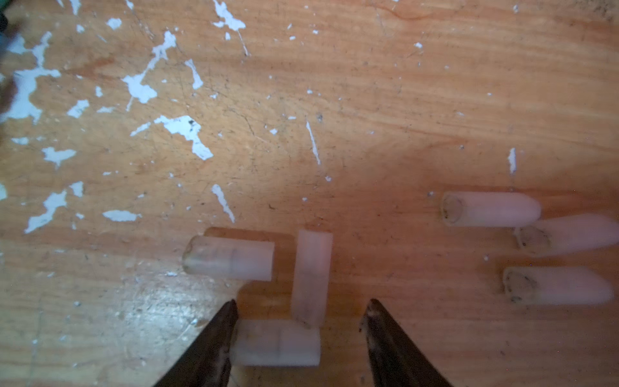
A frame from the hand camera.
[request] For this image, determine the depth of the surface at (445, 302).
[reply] 10.4 cm.
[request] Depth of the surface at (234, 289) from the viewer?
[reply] 10.0 cm.
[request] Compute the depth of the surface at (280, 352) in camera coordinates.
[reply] 8.8 cm.
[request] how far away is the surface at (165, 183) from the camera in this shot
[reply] 10.3 cm.
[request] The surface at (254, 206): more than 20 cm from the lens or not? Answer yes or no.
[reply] No.
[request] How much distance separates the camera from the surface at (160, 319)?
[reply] 9.7 cm.
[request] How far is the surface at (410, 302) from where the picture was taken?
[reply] 10.3 cm.
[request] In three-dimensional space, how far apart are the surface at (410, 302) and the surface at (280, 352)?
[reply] 6.4 cm.
